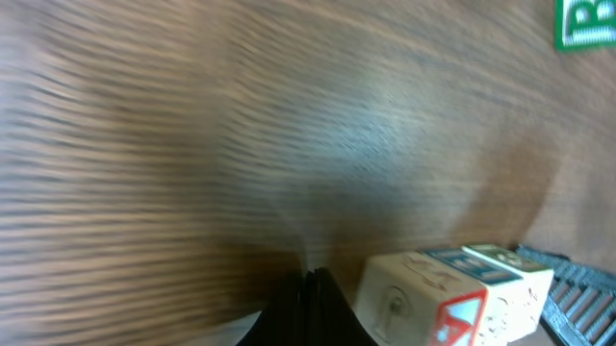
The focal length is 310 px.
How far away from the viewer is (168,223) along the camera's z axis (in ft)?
0.247

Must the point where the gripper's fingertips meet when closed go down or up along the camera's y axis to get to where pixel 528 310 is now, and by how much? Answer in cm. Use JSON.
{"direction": "down", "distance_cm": 2.4}

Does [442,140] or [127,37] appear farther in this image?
[442,140]

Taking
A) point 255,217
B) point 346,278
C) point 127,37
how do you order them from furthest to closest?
point 346,278 → point 255,217 → point 127,37

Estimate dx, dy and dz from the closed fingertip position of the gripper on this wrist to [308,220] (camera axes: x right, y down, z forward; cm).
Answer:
(0.1, -1.9, 0.2)

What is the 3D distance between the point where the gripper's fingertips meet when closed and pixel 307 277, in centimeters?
0.4

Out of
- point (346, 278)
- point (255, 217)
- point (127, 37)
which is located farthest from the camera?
point (346, 278)

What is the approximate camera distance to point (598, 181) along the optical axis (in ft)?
0.786

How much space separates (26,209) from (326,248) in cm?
7.7

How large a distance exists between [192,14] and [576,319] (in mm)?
213

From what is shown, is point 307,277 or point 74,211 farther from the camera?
point 307,277

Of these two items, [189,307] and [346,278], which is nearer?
[189,307]

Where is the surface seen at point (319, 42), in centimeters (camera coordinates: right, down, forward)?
(0.3, -3.6, 8.6)

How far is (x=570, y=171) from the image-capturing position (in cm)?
20.5

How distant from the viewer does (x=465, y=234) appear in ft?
0.492

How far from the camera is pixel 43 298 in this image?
6.5 centimetres

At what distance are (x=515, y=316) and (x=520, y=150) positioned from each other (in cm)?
8.5

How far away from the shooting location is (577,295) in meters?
0.160

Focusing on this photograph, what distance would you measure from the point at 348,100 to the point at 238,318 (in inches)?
2.89

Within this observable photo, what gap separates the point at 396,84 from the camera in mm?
105

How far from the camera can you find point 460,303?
0.317 ft

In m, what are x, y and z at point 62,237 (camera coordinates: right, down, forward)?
(-0.051, 0.013, 0.064)

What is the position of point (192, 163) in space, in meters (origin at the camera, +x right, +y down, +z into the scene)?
(-0.028, -0.002, 0.075)

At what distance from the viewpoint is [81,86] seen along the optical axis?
0.061 metres

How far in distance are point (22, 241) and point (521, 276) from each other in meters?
0.157

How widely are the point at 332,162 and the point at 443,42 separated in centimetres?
6.3

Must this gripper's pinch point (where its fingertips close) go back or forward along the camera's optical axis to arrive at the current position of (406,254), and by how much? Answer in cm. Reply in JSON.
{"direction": "forward", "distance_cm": 3.1}
